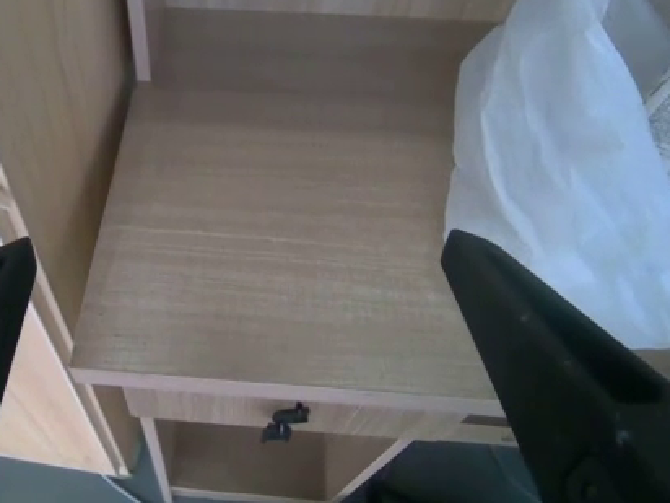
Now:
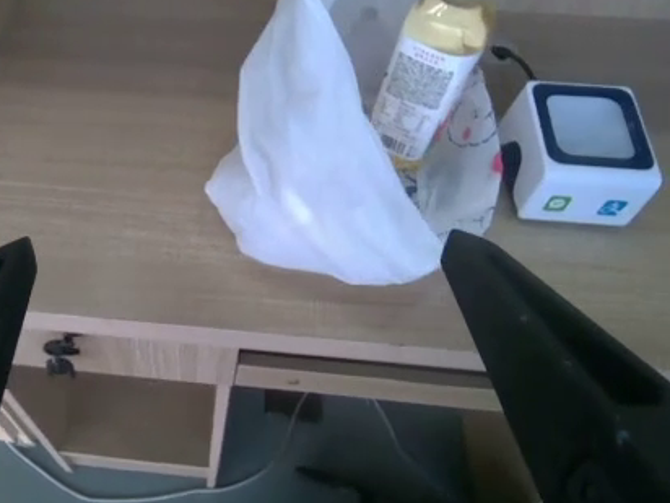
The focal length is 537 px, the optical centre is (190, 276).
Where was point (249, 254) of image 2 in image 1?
hidden
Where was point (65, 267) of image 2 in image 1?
[303, 332]
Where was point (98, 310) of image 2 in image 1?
[352, 381]
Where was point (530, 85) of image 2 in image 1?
out of view
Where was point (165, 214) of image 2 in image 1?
[392, 268]
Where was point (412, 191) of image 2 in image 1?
hidden
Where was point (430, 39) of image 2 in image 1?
out of view
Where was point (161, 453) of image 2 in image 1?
[274, 486]
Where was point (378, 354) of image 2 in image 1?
hidden
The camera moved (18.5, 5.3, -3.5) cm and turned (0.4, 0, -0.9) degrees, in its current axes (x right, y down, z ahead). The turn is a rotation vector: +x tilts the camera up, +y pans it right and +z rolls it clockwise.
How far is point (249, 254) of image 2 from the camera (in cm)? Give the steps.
Same point in image 1: hidden, so can't triangulate
Depth by eye ≈ 43.1 cm
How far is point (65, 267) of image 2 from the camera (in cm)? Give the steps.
Same point in image 1: (303, 332)
Lens distortion: small
Without the rotation = (303, 332) rotated by (-0.4, 0, 0.9) degrees = (302, 338)
Disparity in x = 302 - 65 = 237 px
Pixels from centre = 302 - 190 = 112 px
Depth = (focal length × move right - pixels from centre × move ahead) / disparity = (537 × 18.5 - 112 × (-3.5)) / 237 = (9934.5 - (-392)) / 237 = 10326.5 / 237 = 43.6 cm
